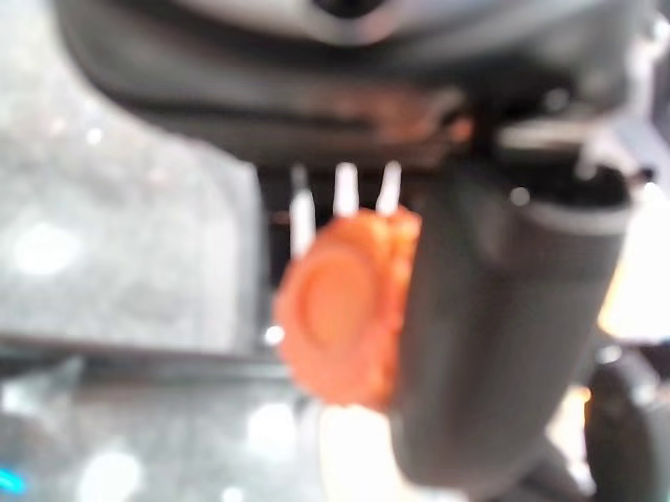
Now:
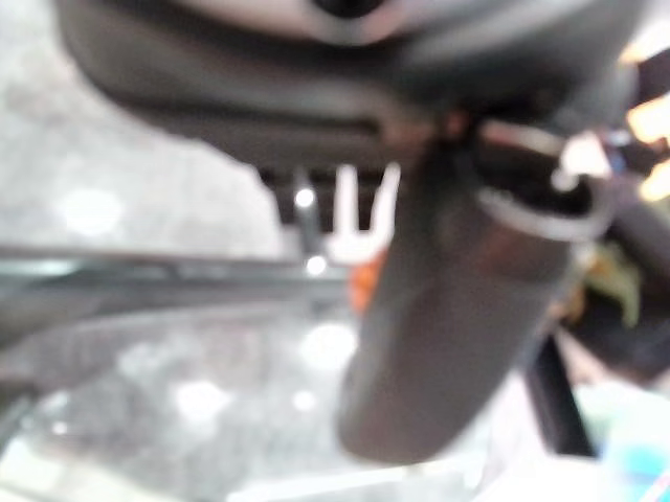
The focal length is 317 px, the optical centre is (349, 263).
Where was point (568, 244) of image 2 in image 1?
on the gripper
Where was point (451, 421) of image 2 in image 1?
on the gripper
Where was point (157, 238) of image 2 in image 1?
[102, 296]
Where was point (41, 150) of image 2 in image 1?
[2, 192]
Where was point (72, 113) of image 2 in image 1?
[47, 161]
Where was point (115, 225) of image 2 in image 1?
[59, 277]
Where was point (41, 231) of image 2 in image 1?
out of view
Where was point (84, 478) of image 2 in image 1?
out of view
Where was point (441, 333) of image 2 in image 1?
on the gripper
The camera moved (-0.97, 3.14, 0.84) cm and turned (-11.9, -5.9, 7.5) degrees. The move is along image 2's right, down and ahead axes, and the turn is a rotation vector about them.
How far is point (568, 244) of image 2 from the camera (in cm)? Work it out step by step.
Same point in image 1: it moves with the camera, so can't triangulate
Estimated depth ≈ 4.3 cm
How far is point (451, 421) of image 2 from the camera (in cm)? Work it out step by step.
Same point in image 1: it moves with the camera, so can't triangulate
Estimated depth ≈ 7.2 cm
